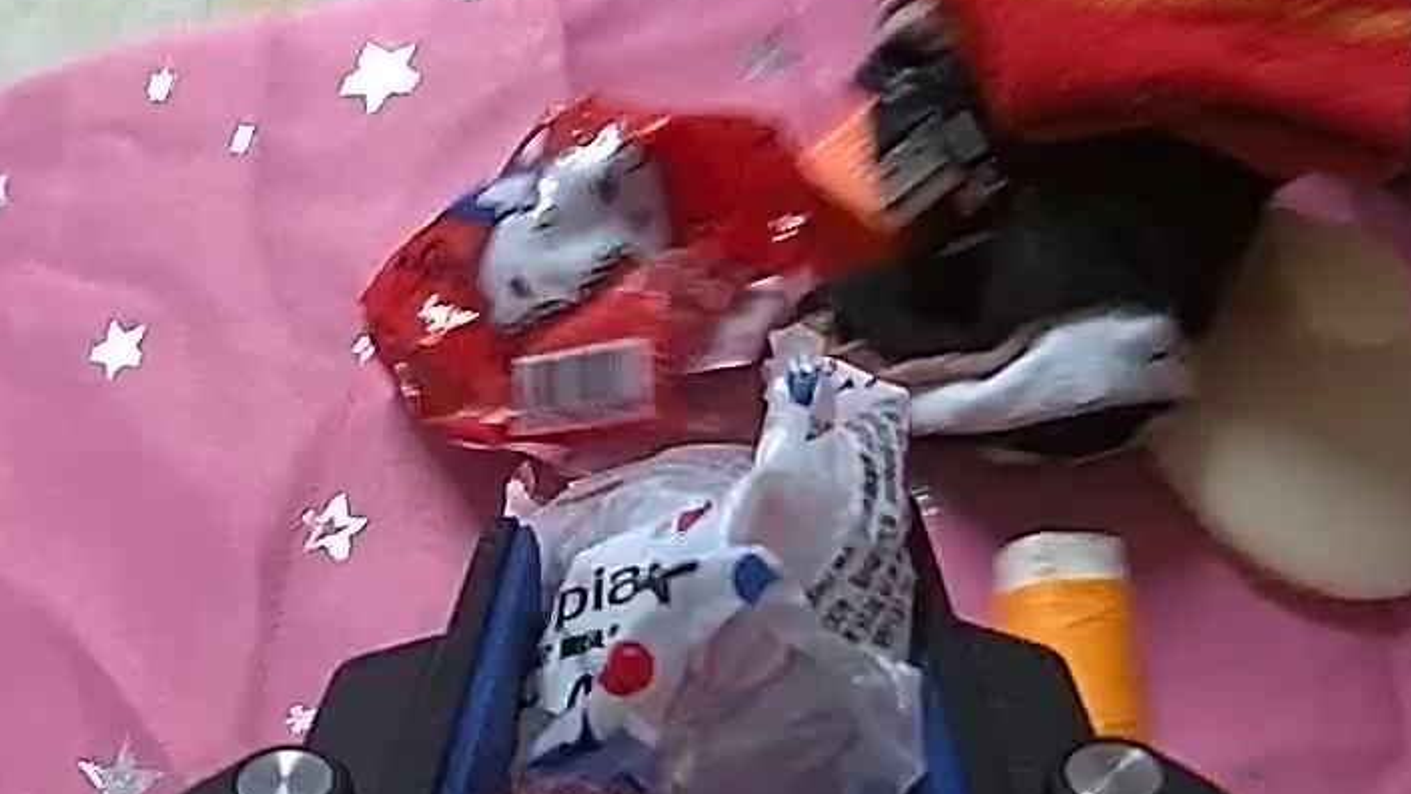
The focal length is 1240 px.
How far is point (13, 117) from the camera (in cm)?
23.6
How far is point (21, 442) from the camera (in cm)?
18.9
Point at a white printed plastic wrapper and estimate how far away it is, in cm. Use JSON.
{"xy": [726, 694], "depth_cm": 9.6}
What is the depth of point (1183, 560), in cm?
17.4
